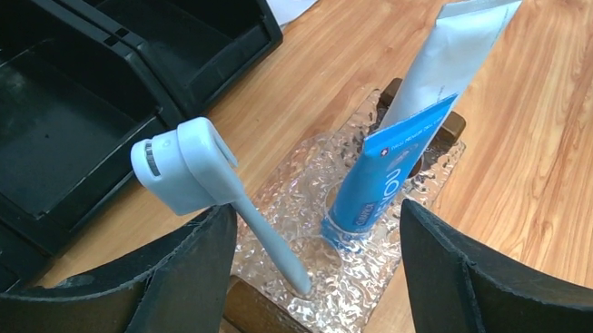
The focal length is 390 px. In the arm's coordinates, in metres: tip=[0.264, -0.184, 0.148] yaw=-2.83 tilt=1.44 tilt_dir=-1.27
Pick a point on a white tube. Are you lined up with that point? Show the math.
White tube: at (473, 21)
Spot straight below the gripper: (293, 293)
Offset right in the image ~ 0.059 m
Offset up in the image ~ 0.068 m
Image right, in the arm's axes = (cos(yaw), sin(yaw)) = (cos(-2.83), sin(-2.83)) = (-0.952, -0.307)
Image up, in the arm's axes = (-sin(yaw), cos(yaw)) = (0.307, -0.952)
Move = offset right * image right + offset up * image up = 0.059 * (-0.952, -0.307) + 0.068 * (0.307, -0.952) = (-0.035, -0.083) m
Target = tip + move = (0.264, -0.184) + (-0.035, -0.083) = (0.229, -0.267) m
Length of the move = sqrt((-0.035)**2 + (-0.083)**2) = 0.090 m
Lined up (within 0.02 m)? 0.090 >= 0.02, so no
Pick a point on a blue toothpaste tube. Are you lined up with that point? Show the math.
Blue toothpaste tube: at (395, 146)
Spot straight below the gripper: (293, 293)
Offset right in the image ~ 0.028 m
Offset up in the image ~ 0.021 m
Image right, in the arm's axes = (cos(yaw), sin(yaw)) = (cos(-2.83), sin(-2.83)) = (-0.952, -0.307)
Image up, in the arm's axes = (-sin(yaw), cos(yaw)) = (0.307, -0.952)
Move = offset right * image right + offset up * image up = 0.028 * (-0.952, -0.307) + 0.021 * (0.307, -0.952) = (-0.020, -0.029) m
Target = tip + move = (0.264, -0.184) + (-0.020, -0.029) = (0.244, -0.213) m
Length of the move = sqrt((-0.020)**2 + (-0.029)**2) = 0.035 m
Lined up (within 0.02 m)? 0.035 >= 0.02, so no
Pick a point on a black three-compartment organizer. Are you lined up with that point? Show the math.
Black three-compartment organizer: at (96, 35)
Spot straight below the gripper: (293, 293)
Offset right in the image ~ -0.139 m
Offset up in the image ~ 0.136 m
Image right, in the arm's axes = (cos(yaw), sin(yaw)) = (cos(-2.83), sin(-2.83)) = (-0.952, -0.307)
Image up, in the arm's axes = (-sin(yaw), cos(yaw)) = (0.307, -0.952)
Move = offset right * image right + offset up * image up = -0.139 * (-0.952, -0.307) + 0.136 * (0.307, -0.952) = (0.174, -0.087) m
Target = tip + move = (0.264, -0.184) + (0.174, -0.087) = (0.438, -0.271) m
Length of the move = sqrt(0.174**2 + (-0.087)**2) = 0.195 m
Lined up (within 0.02 m)? 0.195 >= 0.02, so no
